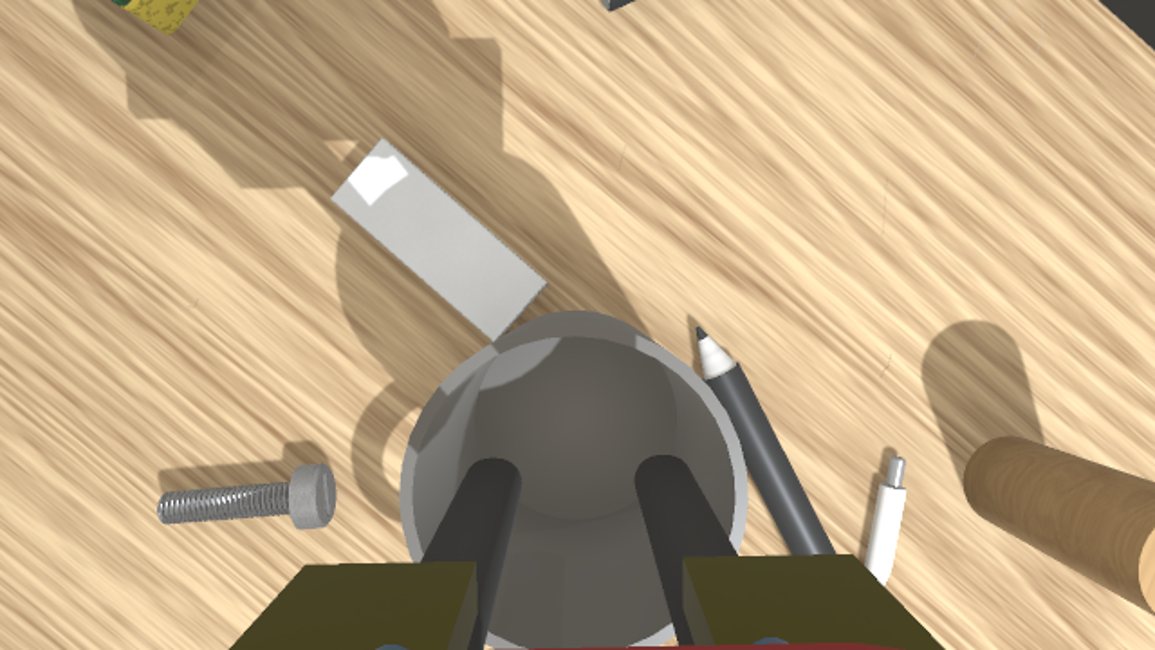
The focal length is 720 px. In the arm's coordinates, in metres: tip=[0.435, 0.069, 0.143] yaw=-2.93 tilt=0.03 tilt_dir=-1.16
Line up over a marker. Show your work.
Marker: at (764, 452)
Where the gripper would land: (578, 414)
Offset right in the image ≈ 0.066 m
Offset up in the image ≈ -0.013 m
Image right, in the arm's axes = (cos(yaw), sin(yaw)) = (cos(-2.93), sin(-2.93)) = (-0.978, -0.210)
Image up, in the arm's axes = (-sin(yaw), cos(yaw)) = (0.210, -0.978)
Move = offset right × image right + offset up × image up = 0.066 × (-0.978, -0.210) + (-0.013) × (0.210, -0.978) = (-0.067, -0.001) m
Target = tip + move = (0.435, 0.069) + (-0.067, -0.001) = (0.368, 0.068) m
Length of the move = √((-0.067)² + (-0.001)²) = 0.067 m
Lined up already (within 0.02 m)? 0.067 ≥ 0.02, so no
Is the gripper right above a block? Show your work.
Block: at (439, 241)
Where the gripper would land: (578, 414)
Offset right in the image ≈ -0.048 m
Offset up in the image ≈ 0.064 m
Image right, in the arm's axes = (cos(yaw), sin(yaw)) = (cos(-2.93), sin(-2.93)) = (-0.978, -0.210)
Image up, in the arm's axes = (-sin(yaw), cos(yaw)) = (0.210, -0.978)
Move = offset right × image right + offset up × image up = -0.048 × (-0.978, -0.210) + 0.064 × (0.210, -0.978) = (0.060, -0.053) m
Target = tip + move = (0.435, 0.069) + (0.060, -0.053) = (0.495, 0.016) m
Length of the move = √(0.060² + (-0.053)²) = 0.080 m
Lined up (within 0.02 m)? 0.080 ≥ 0.02, so no
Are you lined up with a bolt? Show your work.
Bolt: at (262, 499)
Where the gripper would land: (578, 414)
Offset right in the image ≈ -0.113 m
Offset up in the image ≈ -0.026 m
Image right, in the arm's axes = (cos(yaw), sin(yaw)) = (cos(-2.93), sin(-2.93)) = (-0.978, -0.210)
Image up, in the arm's axes = (-sin(yaw), cos(yaw)) = (0.210, -0.978)
Move = offset right × image right + offset up × image up = -0.113 × (-0.978, -0.210) + (-0.026) × (0.210, -0.978) = (0.105, 0.049) m
Target = tip + move = (0.435, 0.069) + (0.105, 0.049) = (0.540, 0.118) m
Length of the move = √(0.105² + 0.049²) = 0.116 m
Lined up (within 0.02 m)? 0.116 ≥ 0.02, so no
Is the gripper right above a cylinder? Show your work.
Cylinder: at (1069, 511)
Where the gripper would land: (578, 414)
Offset right in the image ≈ 0.145 m
Offset up in the image ≈ -0.023 m
Image right, in the arm's axes = (cos(yaw), sin(yaw)) = (cos(-2.93), sin(-2.93)) = (-0.978, -0.210)
Image up, in the arm's axes = (-sin(yaw), cos(yaw)) = (0.210, -0.978)
Move = offset right × image right + offset up × image up = 0.145 × (-0.978, -0.210) + (-0.023) × (0.210, -0.978) = (-0.147, -0.008) m
Target = tip + move = (0.435, 0.069) + (-0.147, -0.008) = (0.288, 0.061) m
Length of the move = √((-0.147)² + (-0.008)²) = 0.147 m
Lined up (within 0.02 m)? 0.147 ≥ 0.02, so no
